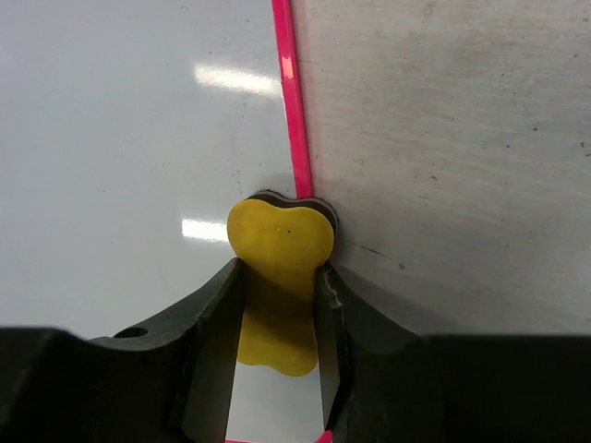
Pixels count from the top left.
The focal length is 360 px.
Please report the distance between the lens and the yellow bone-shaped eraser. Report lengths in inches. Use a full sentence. In camera coordinates, the yellow bone-shaped eraser has a depth of 5 inches.
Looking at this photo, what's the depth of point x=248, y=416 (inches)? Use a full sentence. Measured from the camera, point x=248, y=416 is 9 inches away.
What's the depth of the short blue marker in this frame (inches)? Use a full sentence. I don't see a short blue marker.
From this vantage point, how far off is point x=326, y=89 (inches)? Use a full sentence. Point x=326, y=89 appears at a camera distance of 5 inches.
